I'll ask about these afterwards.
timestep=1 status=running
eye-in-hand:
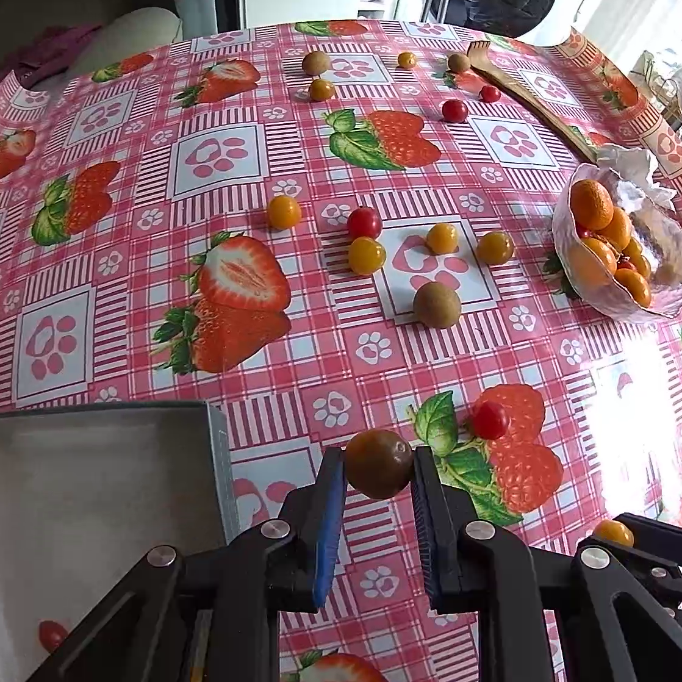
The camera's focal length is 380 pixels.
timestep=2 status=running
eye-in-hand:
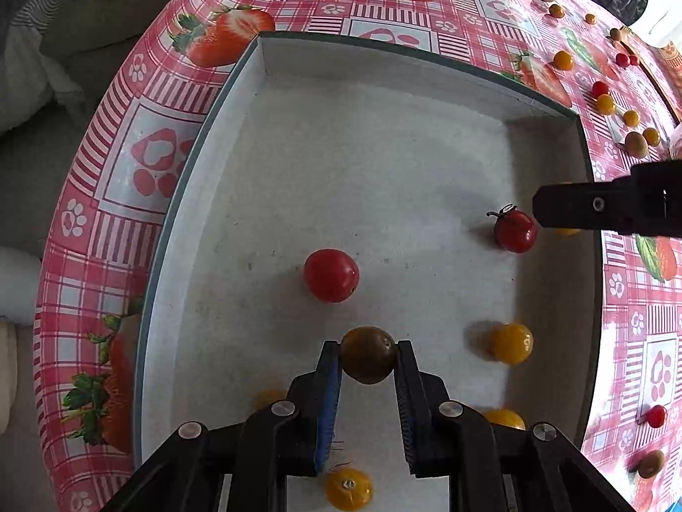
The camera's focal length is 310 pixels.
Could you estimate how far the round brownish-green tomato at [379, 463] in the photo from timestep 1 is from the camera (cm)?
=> Roughly 10.9 cm from the viewpoint.
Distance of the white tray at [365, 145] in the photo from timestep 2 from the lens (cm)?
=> Depth: 16.1 cm.
